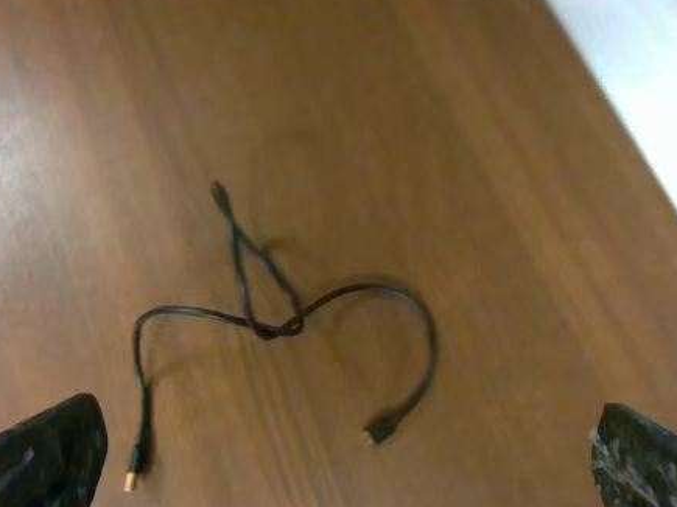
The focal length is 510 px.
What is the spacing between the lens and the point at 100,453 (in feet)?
0.319

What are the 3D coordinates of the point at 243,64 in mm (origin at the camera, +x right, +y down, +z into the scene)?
(-91, -184, 488)

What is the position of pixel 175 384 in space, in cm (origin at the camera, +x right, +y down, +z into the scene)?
(-13.3, 10.7, 41.7)

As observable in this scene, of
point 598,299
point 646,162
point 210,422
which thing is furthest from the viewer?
point 646,162

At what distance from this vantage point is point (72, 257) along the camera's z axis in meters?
0.441

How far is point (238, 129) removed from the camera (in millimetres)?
472

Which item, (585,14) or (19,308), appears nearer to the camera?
(19,308)

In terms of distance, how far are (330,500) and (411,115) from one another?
0.343 metres

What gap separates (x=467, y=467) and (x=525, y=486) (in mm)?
48

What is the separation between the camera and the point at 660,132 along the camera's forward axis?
0.443 meters

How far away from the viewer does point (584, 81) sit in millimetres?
489

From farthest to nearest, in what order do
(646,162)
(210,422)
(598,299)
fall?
1. (646,162)
2. (598,299)
3. (210,422)

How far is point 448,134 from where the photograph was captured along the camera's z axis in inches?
18.65

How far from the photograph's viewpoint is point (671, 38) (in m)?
0.442

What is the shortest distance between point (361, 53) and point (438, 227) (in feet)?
0.627

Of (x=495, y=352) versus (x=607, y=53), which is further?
(x=607, y=53)

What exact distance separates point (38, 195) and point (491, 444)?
1.460ft

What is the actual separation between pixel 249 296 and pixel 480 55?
0.325 meters

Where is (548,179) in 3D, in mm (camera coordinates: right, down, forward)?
(197, -69, 464)

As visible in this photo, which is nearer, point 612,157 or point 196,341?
point 196,341

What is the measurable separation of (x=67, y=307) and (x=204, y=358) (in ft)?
0.410

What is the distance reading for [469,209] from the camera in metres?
0.456

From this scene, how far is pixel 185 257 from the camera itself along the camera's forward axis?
1.451ft
